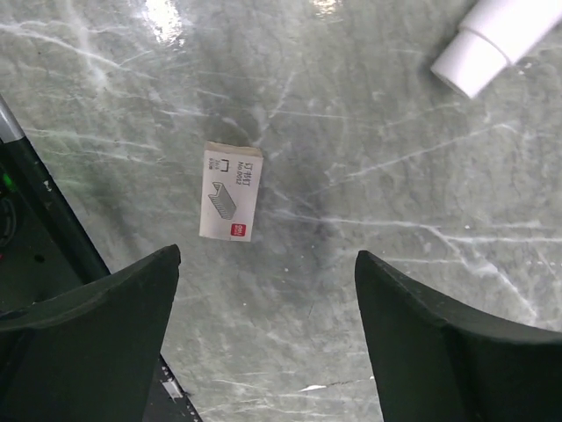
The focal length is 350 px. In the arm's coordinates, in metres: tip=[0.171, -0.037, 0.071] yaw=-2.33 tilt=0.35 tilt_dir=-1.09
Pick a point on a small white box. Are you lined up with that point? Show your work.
Small white box: at (233, 167)
Spot straight below the gripper: (259, 197)
Error right in the image ≈ -0.014 m
Error up in the image ≈ 0.019 m
Image right, in the arm's axes = (cos(yaw), sin(yaw)) = (cos(-2.33), sin(-2.33)) = (-0.688, -0.725)
Image up, in the arm's axes = (-sin(yaw), cos(yaw)) = (0.725, -0.688)
Move = error right · image right + error up · image up = -0.014 · (-0.688, -0.725) + 0.019 · (0.725, -0.688) = (0.023, -0.003) m
Goal = tip + move = (0.171, -0.037) + (0.023, -0.003) = (0.194, -0.040) m
Length of the move = √(0.023² + (-0.003)²) = 0.023 m
Lined up (within 0.02 m)? 0.023 ≥ 0.02, so no
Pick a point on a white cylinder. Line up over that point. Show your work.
White cylinder: at (500, 30)
Spot straight below the gripper: (259, 197)
Error right in the image ≈ 0.102 m
Error up in the image ≈ 0.084 m
Image right, in the arm's axes = (cos(yaw), sin(yaw)) = (cos(-2.33), sin(-2.33)) = (-0.688, -0.725)
Image up, in the arm's axes = (-sin(yaw), cos(yaw)) = (0.725, -0.688)
Move = error right · image right + error up · image up = 0.102 · (-0.688, -0.725) + 0.084 · (0.725, -0.688) = (-0.009, -0.132) m
Goal = tip + move = (0.171, -0.037) + (-0.009, -0.132) = (0.162, -0.169) m
Length of the move = √((-0.009)² + (-0.132)²) = 0.132 m
Already lined up (within 0.02 m)? 0.132 ≥ 0.02, so no
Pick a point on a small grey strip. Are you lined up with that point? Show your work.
Small grey strip: at (14, 127)
Spot straight below the gripper: (259, 197)
Error right in the image ≈ -0.126 m
Error up in the image ≈ 0.037 m
Image right, in the arm's axes = (cos(yaw), sin(yaw)) = (cos(-2.33), sin(-2.33)) = (-0.688, -0.725)
Image up, in the arm's axes = (-sin(yaw), cos(yaw)) = (0.725, -0.688)
Move = error right · image right + error up · image up = -0.126 · (-0.688, -0.725) + 0.037 · (0.725, -0.688) = (0.114, 0.066) m
Goal = tip + move = (0.171, -0.037) + (0.114, 0.066) = (0.285, 0.029) m
Length of the move = √(0.114² + 0.066²) = 0.132 m
Lined up (within 0.02 m)? 0.132 ≥ 0.02, so no
